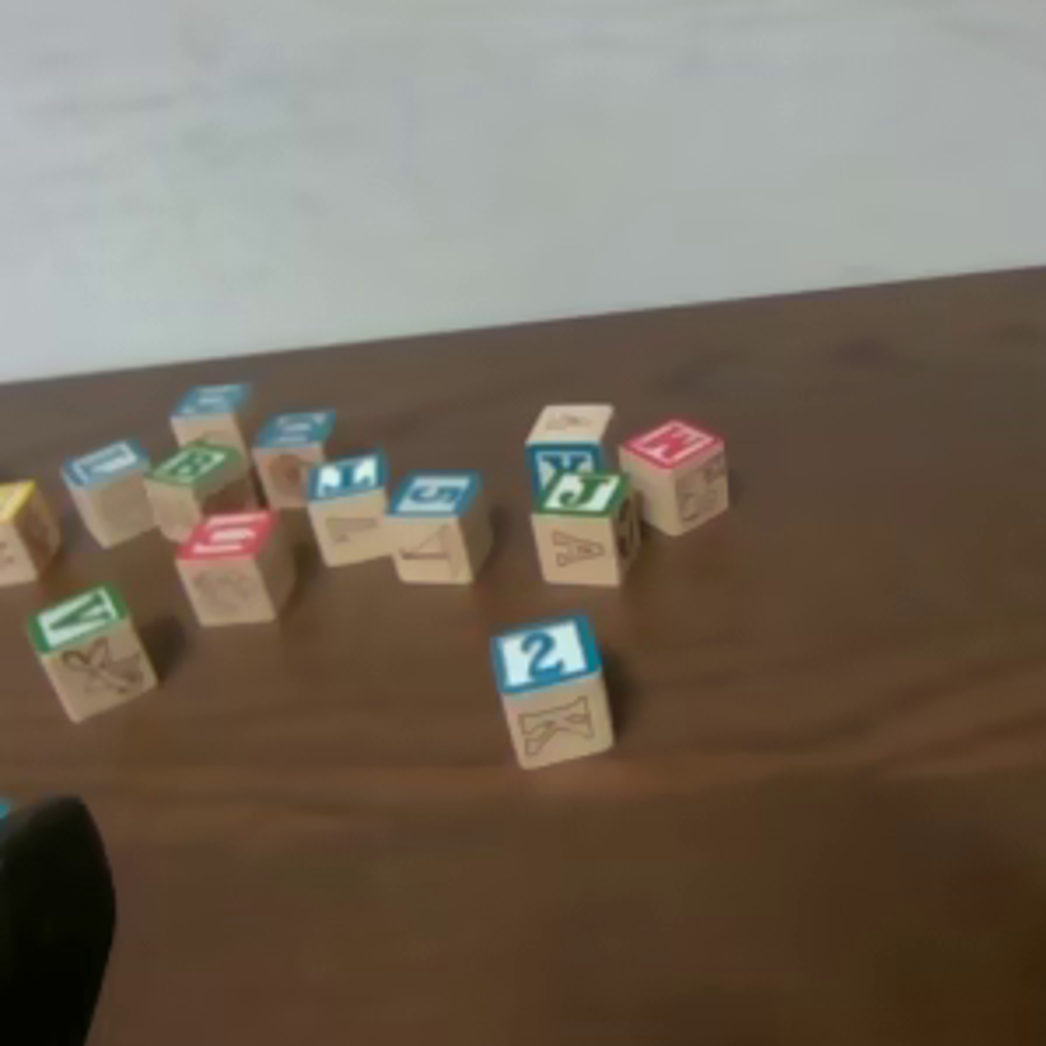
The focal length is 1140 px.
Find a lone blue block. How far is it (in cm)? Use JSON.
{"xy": [550, 694], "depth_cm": 32.5}
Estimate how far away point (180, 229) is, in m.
0.596
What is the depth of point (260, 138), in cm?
57.4
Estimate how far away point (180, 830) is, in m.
0.331
